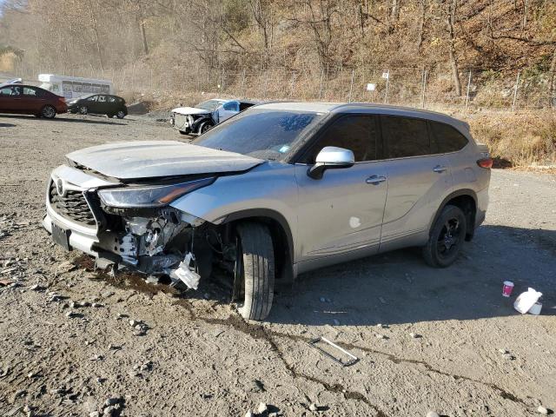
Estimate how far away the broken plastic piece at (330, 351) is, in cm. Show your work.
Endpoints: (311, 339), (353, 364)
Actual size ≈ 36.1 cm
Size in pixels = √((353 − 311)² + (364 − 339)²) = 49 px
Focal length ≈ 450 px
Distance from the camera = focal length × actual size / size in pixels = 450 × 36.1 / 49 = 331.5 cm
